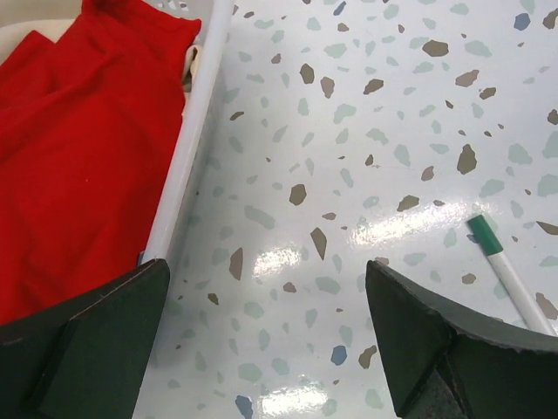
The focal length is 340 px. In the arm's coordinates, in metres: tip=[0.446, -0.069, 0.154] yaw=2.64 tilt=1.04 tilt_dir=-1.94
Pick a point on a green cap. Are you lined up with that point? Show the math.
Green cap: at (483, 233)
Where the gripper would land if lowered vertically: (308, 271)
Offset right in the image ~ 0.135 m
Offset up in the image ~ 0.028 m
Image right, in the arm's axes = (cos(yaw), sin(yaw)) = (cos(2.64), sin(2.64)) = (-0.877, 0.481)
Image up, in the arm's axes = (-sin(yaw), cos(yaw)) = (-0.481, -0.877)
Move = offset right * image right + offset up * image up = 0.135 * (-0.877, 0.481) + 0.028 * (-0.481, -0.877) = (-0.132, 0.040) m
Goal = tip + move = (0.446, -0.069) + (-0.132, 0.040) = (0.314, -0.029) m
Length of the move = sqrt((-0.132)**2 + 0.040**2) = 0.138 m
Lined up (within 0.02 m)? 0.138 >= 0.02, so no
